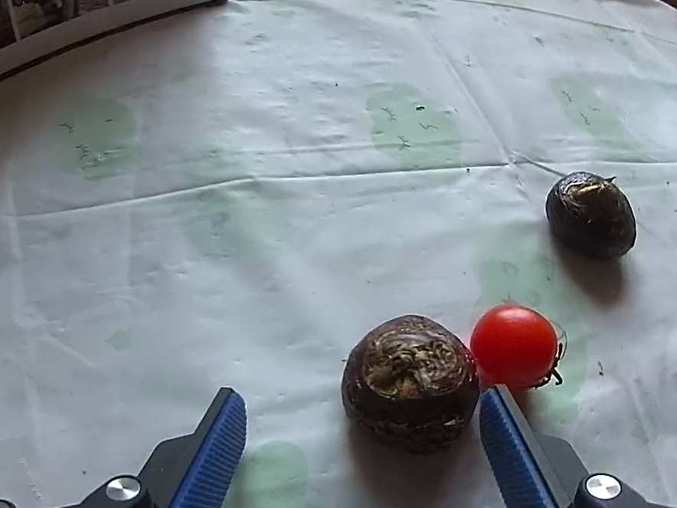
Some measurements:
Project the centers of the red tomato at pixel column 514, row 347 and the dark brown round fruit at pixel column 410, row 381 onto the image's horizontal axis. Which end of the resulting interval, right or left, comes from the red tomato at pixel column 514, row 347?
right
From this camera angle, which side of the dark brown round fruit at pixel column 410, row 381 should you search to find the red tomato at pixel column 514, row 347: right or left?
right
